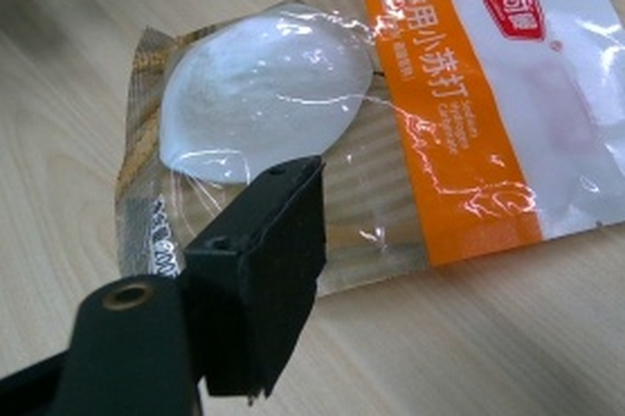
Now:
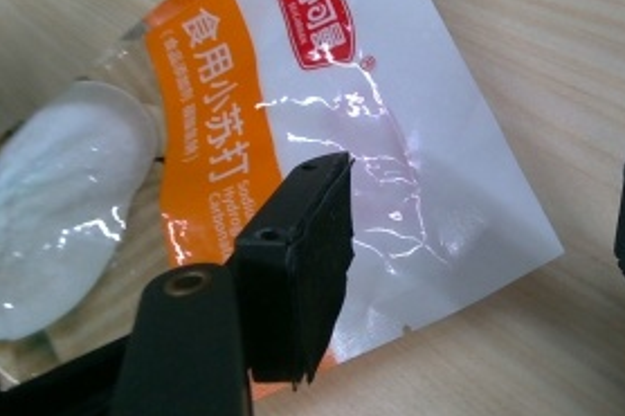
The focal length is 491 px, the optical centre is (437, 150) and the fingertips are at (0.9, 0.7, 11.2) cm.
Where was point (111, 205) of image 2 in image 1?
[339, 96]
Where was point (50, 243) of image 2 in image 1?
[287, 114]
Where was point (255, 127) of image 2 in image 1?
[467, 67]
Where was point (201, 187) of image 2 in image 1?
[427, 98]
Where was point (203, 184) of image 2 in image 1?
[428, 96]
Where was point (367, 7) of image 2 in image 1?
[556, 7]
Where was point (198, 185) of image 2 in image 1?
[424, 96]
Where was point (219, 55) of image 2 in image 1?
[425, 12]
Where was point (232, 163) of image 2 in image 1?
[450, 87]
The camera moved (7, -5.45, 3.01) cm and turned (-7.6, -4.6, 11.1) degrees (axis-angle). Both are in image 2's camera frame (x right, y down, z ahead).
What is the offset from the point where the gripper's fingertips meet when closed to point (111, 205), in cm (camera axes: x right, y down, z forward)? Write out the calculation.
Same point in image 1: (339, 96)
Lens distortion: small
With the camera's turn undone = (339, 96) rotated by (7.6, 4.6, -11.1) degrees = (363, 47)
Parallax in x = 363 - 111 = 252 px
Pixels from centre = 363 - 437 = -74 px
Depth = (focal length * move right - pixels from centre * move ahead) / parallax = (491 * 7 - (-74) * 3.01) / 252 = (3437 - (-222.74)) / 252 = 3659.74 / 252 = 14.5 cm
Right of the camera ~ -9.8 cm
Down from the camera ~ 1.7 cm
Offset = (right, down, depth) - fingertips = (-9.8, 1.7, 14.5) - (0.9, 0.7, 11.2) = (-10.7, 1.0, 3.3) cm
Is that point where the fingertips would close? no
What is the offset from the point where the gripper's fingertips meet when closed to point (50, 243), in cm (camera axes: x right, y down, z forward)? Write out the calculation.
Same point in image 1: (287, 114)
Lens distortion: small
With the camera's turn undone = (287, 114) rotated by (7.6, 4.6, -11.1) degrees = (317, 75)
Parallax in x = 317 - 50 = 267 px
Pixels from centre = 317 - 437 = -120 px
Depth = (focal length * move right - pixels from centre * move ahead) / parallax = (491 * 7 - (-120) * 3.01) / 267 = (3437 - (-361.2)) / 267 = 3798.2 / 267 = 14.2 cm
Right of the camera = (x - centre x) * depth / focal length = (50 - 437) * 14.2 / 491 = -11.2 cm
Down from the camera = (y - centre y) * depth / focal length = (243 - 150) * 14.2 / 491 = 2.7 cm
Offset = (right, down, depth) - fingertips = (-11.2, 2.7, 14.2) - (0.9, 0.7, 11.2) = (-12.1, 2.0, 3.0) cm
Is that point where the fingertips would close? no
